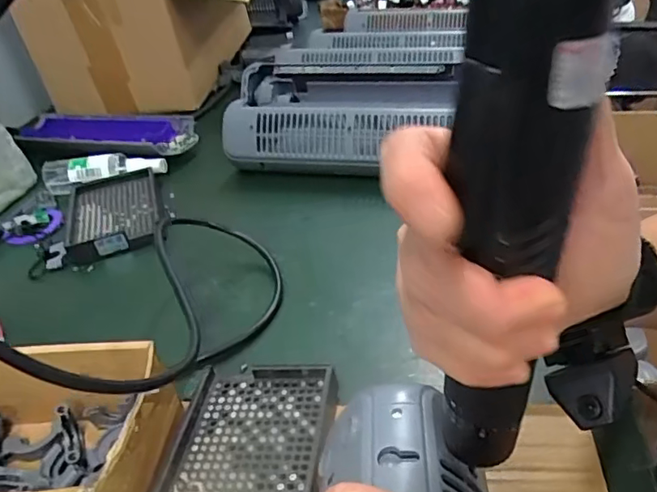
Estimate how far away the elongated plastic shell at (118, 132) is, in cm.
72.7
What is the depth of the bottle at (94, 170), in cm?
63.4
